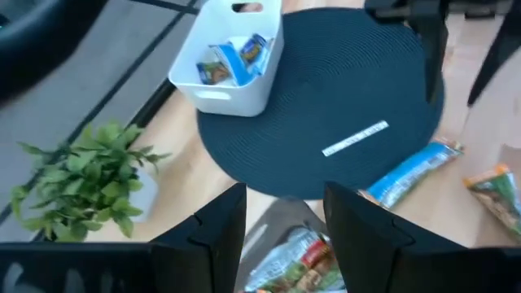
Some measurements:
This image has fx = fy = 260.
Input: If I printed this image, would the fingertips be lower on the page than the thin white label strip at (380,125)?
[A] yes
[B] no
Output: A
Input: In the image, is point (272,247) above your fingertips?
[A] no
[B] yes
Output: A
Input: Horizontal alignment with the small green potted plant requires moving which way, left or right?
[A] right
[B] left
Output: B
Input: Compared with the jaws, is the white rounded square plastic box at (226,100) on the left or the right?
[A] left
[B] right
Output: A
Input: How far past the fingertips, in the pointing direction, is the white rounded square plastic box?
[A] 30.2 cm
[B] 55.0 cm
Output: A
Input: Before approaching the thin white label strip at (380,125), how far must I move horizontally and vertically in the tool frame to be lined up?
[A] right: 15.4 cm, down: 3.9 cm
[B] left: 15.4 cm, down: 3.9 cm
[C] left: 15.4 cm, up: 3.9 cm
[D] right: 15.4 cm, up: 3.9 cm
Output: A
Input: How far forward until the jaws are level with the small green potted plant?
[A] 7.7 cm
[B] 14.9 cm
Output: B
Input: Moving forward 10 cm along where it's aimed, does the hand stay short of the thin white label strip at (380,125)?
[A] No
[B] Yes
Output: B
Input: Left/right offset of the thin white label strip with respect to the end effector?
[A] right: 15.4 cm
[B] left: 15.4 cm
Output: A
